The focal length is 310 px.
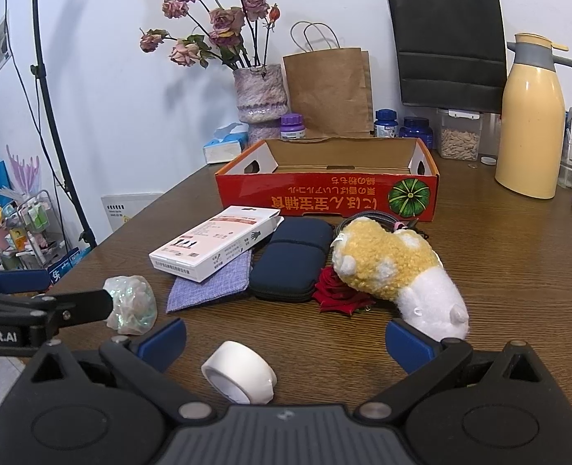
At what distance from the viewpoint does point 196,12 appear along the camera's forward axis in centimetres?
72.8

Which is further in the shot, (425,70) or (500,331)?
(425,70)

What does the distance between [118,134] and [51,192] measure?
78.6cm

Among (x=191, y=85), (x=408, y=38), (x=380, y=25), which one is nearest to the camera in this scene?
(x=408, y=38)

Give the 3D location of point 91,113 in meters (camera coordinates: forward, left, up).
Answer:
(1.040, 0.821, 0.516)

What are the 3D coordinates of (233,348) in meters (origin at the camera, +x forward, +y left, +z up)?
(0.192, 0.035, -0.077)

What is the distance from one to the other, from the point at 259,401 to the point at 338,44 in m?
0.800

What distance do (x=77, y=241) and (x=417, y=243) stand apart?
1866 mm

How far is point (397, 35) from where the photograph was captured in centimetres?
54.3

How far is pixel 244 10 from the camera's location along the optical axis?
1.784ft

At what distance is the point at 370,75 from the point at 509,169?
0.415 m

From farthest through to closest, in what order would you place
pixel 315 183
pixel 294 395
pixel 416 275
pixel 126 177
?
pixel 126 177
pixel 315 183
pixel 416 275
pixel 294 395

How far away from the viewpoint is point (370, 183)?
397mm

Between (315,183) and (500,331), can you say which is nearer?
(500,331)

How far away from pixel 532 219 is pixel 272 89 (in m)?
0.633

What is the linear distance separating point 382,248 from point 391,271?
0.020 metres

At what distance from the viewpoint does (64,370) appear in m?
0.059

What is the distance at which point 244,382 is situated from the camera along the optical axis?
0.176 m

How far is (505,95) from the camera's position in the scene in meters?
0.426

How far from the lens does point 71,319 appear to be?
5.16 inches

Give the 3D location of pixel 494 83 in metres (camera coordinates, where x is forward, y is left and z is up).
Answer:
(0.503, -0.458, 0.339)

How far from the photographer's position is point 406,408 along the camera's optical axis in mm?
54
